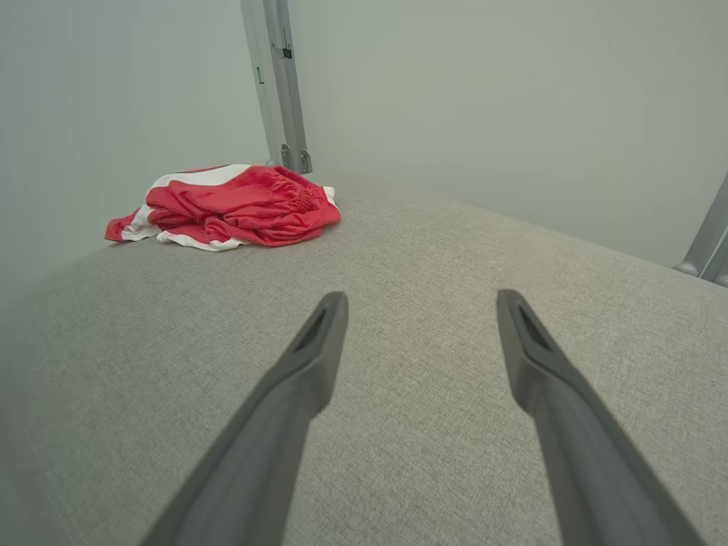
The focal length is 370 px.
What depth does the camera see the spot at pixel (54, 298) at? around 398 millimetres
Distance of the spot at pixel (543, 152) from the lens? around 663 millimetres
dist the spot at pixel (252, 72) to the spot at pixel (543, 152)? around 688 millimetres
Estimate how far from the lens the spot at pixel (569, 230) is. around 693 millimetres
